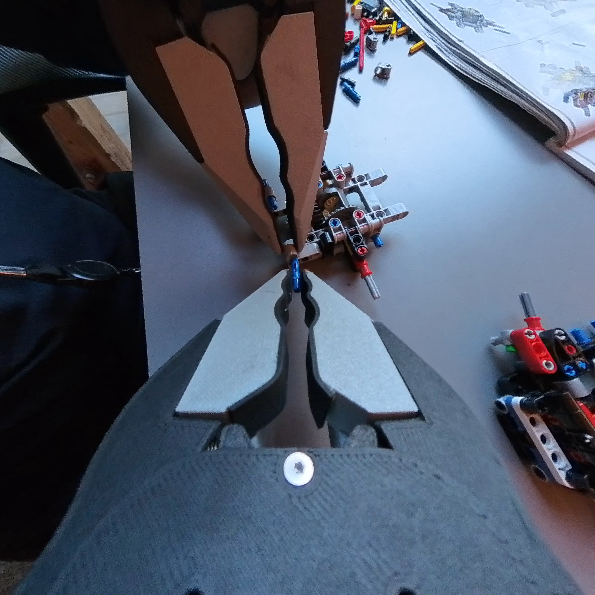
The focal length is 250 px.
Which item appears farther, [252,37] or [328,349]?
[252,37]

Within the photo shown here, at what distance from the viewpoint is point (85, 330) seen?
7.80 inches

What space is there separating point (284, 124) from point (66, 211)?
0.749 ft

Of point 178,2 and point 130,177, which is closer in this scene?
point 178,2

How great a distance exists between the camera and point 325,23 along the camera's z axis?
102 millimetres

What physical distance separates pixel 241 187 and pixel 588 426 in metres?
0.19

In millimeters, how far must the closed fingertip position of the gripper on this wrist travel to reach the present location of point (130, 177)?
346

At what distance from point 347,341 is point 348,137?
202mm

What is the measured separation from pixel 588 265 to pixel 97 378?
37.7cm

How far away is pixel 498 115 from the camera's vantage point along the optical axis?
22.0 centimetres

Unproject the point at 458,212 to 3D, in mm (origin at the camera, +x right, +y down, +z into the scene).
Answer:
(120, -64, 187)

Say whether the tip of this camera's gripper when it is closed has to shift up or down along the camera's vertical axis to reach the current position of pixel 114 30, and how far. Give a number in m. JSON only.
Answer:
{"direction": "up", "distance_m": 0.085}

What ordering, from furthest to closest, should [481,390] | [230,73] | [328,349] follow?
[481,390] > [230,73] > [328,349]

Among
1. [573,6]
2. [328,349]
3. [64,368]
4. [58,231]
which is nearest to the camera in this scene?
[328,349]

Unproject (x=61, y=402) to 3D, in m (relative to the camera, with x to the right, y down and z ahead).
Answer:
(-0.177, 0.079, 0.187)

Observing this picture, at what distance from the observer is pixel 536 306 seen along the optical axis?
0.16 meters

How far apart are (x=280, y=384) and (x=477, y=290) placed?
156 millimetres

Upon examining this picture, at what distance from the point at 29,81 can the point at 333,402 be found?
0.44m

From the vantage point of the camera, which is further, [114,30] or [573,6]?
[573,6]

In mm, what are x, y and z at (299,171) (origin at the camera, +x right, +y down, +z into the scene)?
(1, -64, 126)

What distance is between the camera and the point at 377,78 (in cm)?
24.1

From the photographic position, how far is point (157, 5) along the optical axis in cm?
9.1

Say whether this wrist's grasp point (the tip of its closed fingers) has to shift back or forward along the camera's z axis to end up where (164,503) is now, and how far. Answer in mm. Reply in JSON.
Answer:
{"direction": "back", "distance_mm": 108}

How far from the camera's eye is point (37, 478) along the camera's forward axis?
196 millimetres

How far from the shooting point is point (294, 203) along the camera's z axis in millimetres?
134

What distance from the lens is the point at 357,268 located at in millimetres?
164

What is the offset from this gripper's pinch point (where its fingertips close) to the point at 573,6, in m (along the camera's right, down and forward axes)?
(0.279, -0.279, 0.099)
